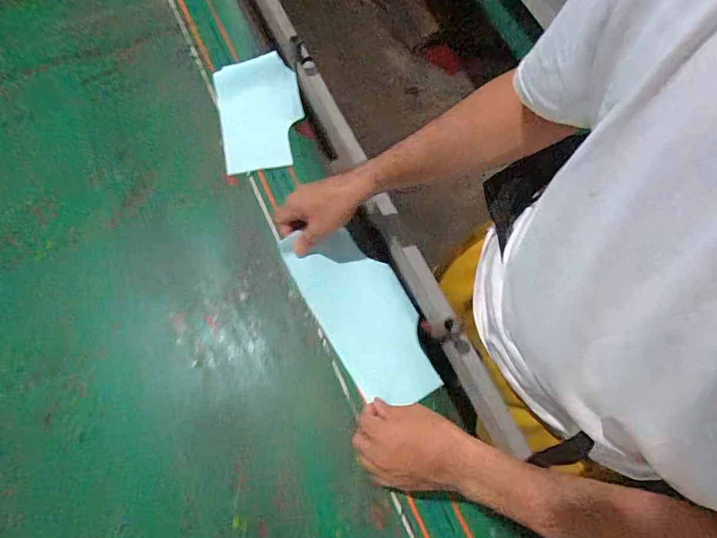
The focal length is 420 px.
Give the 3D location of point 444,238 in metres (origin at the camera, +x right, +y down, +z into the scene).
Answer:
(0.135, -0.049, 0.664)

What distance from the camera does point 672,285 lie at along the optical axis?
9.48 inches

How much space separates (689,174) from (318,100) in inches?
27.01

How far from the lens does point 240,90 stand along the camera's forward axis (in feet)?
2.371

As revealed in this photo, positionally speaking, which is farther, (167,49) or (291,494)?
(167,49)

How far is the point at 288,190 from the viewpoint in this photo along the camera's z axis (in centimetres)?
65.1

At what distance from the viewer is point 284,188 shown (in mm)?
649

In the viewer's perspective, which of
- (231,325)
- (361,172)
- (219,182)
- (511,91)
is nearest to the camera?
(511,91)

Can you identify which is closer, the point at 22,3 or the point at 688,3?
the point at 688,3

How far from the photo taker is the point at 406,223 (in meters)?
0.654

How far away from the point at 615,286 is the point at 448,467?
0.257 meters

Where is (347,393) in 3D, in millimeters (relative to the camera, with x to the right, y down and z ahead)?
(-15, 166, 559)

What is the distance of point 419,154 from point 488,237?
19.0cm

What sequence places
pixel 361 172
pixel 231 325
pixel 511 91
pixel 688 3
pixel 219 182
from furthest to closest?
pixel 219 182, pixel 231 325, pixel 361 172, pixel 511 91, pixel 688 3

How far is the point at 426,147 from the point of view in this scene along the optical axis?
48.4 cm

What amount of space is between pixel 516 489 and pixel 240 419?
347 mm

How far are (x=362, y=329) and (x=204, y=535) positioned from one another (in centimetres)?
31.3

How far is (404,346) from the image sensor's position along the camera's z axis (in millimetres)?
591

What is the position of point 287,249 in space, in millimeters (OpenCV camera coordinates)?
(-98, -27, 580)

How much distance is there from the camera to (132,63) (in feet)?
2.320

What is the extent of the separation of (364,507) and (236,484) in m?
0.162

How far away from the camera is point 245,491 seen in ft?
1.712

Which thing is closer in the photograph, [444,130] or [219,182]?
[444,130]
